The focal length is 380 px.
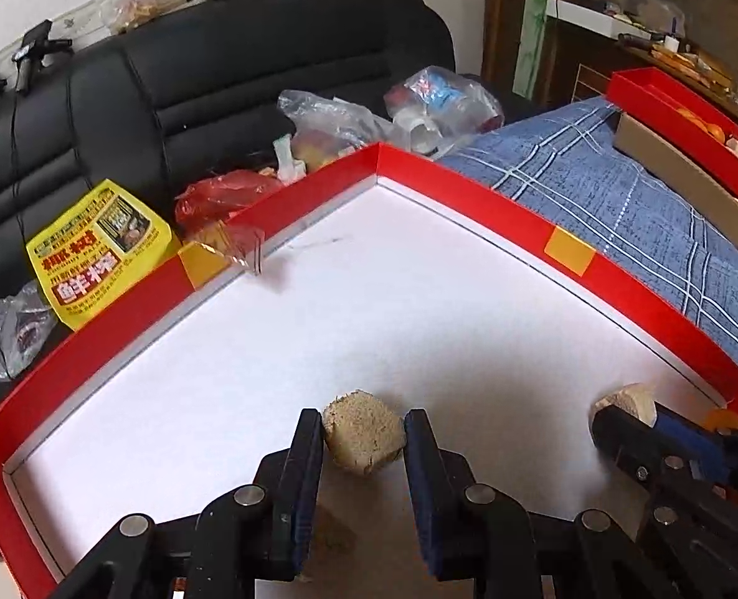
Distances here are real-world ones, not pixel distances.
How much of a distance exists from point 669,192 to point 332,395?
37.5 centimetres

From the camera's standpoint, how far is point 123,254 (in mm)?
514

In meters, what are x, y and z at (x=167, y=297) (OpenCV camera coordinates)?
(-0.084, -0.002, 0.145)

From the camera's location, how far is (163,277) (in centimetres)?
14.0

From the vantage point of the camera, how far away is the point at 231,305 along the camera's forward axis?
0.532 ft

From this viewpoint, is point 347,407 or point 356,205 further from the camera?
point 356,205

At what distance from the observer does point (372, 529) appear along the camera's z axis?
0.355 feet

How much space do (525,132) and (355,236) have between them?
226mm

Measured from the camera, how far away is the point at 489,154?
0.902 feet

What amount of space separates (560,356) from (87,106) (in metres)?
0.957

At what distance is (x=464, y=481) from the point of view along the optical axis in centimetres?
8.3

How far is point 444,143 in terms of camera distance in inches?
30.60

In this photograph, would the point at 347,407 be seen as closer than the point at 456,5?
Yes

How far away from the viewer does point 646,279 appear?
0.671 feet

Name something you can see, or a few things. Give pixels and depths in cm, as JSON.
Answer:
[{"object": "yellow packet", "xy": [94, 251], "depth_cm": 53.0}, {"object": "red plastic bag", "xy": [223, 193], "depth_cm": 59.9}]

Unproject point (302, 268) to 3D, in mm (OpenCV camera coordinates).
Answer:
(-31, -15, 180)

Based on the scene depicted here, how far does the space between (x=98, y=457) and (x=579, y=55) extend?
1.245 m

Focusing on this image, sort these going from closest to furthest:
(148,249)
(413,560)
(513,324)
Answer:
(413,560) < (513,324) < (148,249)
